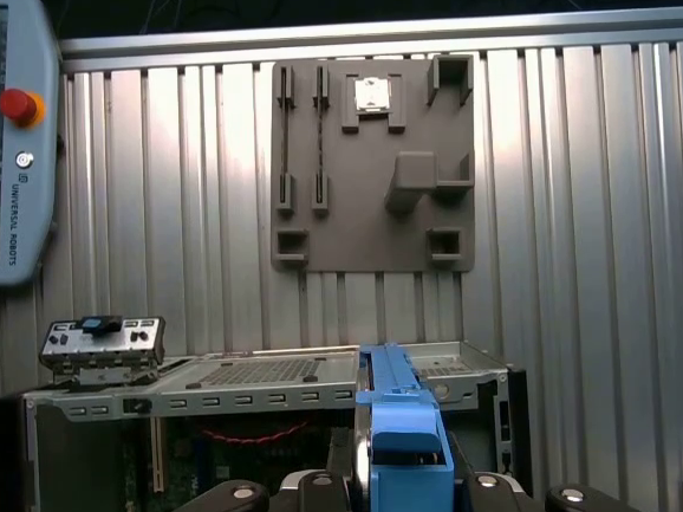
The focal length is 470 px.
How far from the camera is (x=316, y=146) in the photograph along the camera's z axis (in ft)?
1.584

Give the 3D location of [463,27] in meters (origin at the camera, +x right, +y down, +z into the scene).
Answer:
(0.128, -0.239, 0.490)

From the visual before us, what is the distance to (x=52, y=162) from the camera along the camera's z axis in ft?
1.551

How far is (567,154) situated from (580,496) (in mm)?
448

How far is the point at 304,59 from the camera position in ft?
1.617

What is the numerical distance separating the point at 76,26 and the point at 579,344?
1.576 meters

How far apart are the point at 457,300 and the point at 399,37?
28.2 centimetres

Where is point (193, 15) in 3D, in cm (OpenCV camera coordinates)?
(-42.8, -69.3, 137.3)

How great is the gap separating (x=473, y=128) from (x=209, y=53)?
0.288 meters

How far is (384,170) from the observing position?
478mm

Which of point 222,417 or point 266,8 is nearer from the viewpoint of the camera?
point 222,417

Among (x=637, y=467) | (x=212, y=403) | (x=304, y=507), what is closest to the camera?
(x=304, y=507)

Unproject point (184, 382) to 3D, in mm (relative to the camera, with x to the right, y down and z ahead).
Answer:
(-116, 94, 346)

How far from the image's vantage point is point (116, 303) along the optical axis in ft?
1.614

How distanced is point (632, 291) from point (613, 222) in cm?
7.3

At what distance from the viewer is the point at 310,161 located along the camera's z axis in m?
0.482

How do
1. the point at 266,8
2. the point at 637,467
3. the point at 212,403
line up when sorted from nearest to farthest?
the point at 212,403
the point at 637,467
the point at 266,8

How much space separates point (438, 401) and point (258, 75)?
1.247 ft

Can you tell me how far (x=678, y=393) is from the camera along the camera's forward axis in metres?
0.456

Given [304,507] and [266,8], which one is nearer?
[304,507]

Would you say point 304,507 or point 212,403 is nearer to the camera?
point 304,507

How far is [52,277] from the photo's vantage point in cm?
49.6

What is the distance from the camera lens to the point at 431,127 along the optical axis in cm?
47.9
